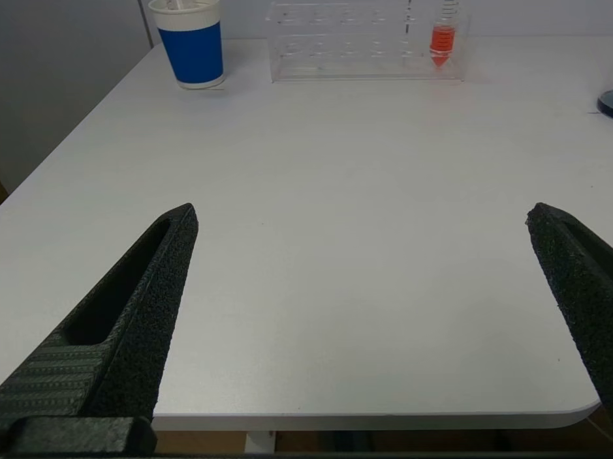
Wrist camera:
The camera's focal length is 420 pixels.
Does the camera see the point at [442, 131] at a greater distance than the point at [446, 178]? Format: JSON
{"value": true}
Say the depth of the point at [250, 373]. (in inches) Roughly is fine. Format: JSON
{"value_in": 9}
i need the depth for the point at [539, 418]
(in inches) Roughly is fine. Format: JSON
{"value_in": 8}
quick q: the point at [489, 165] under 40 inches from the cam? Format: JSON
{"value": true}
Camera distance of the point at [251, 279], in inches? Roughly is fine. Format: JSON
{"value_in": 11}
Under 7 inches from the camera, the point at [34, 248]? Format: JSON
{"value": false}
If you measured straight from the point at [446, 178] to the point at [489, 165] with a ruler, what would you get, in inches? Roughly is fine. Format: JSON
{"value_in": 2}
